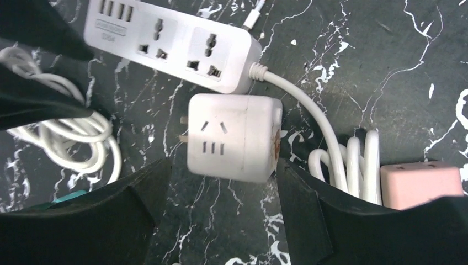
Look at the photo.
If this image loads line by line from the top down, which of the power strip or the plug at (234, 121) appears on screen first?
The power strip.
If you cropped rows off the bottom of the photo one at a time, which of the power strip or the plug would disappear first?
The plug.
